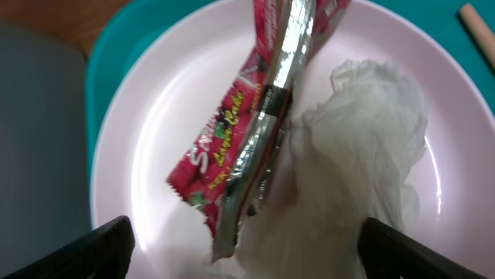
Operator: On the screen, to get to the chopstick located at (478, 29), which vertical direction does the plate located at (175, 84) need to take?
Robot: up
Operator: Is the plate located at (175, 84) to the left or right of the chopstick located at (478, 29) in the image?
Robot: left
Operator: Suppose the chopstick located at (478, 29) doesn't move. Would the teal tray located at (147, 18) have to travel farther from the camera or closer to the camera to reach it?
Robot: closer
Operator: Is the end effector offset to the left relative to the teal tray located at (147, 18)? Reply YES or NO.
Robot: NO
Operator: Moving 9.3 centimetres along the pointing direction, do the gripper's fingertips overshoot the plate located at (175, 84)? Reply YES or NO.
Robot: YES
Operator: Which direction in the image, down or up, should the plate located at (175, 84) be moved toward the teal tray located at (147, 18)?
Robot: up
